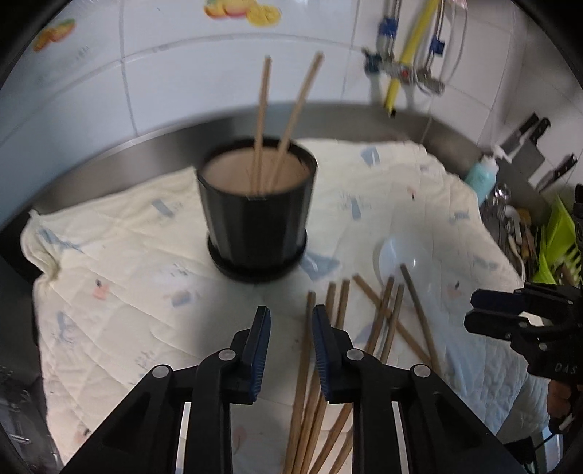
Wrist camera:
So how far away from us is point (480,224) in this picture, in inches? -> 13.2 inches.
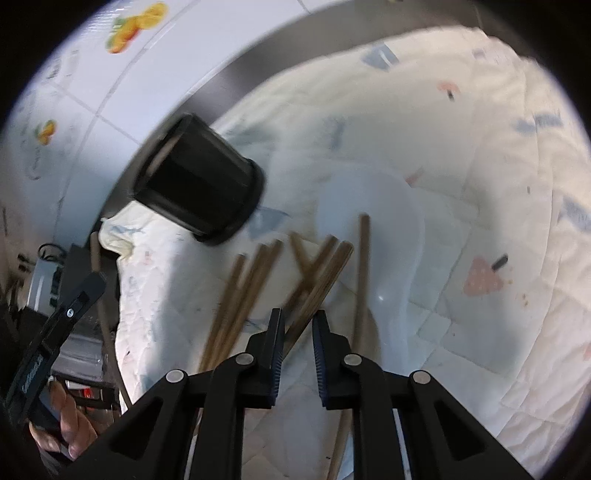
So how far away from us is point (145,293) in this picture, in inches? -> 11.9 inches.
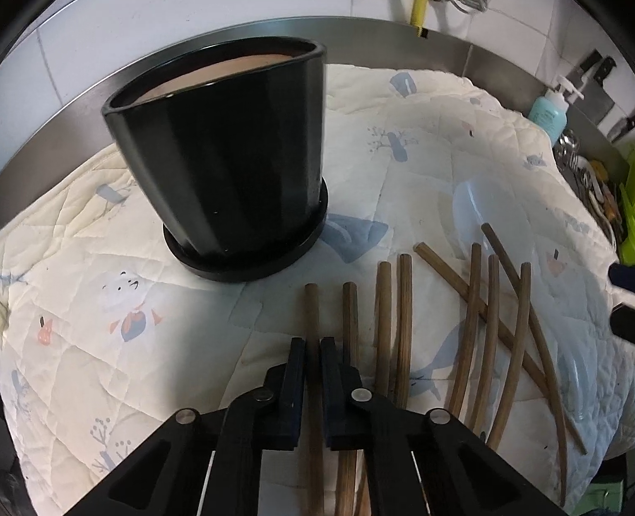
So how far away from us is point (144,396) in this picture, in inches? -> 4.1 inches.
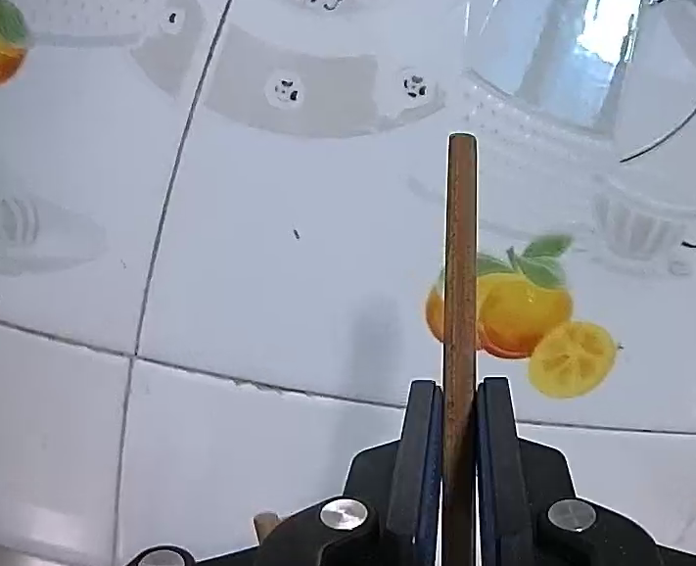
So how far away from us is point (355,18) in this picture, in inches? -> 7.1 inches.
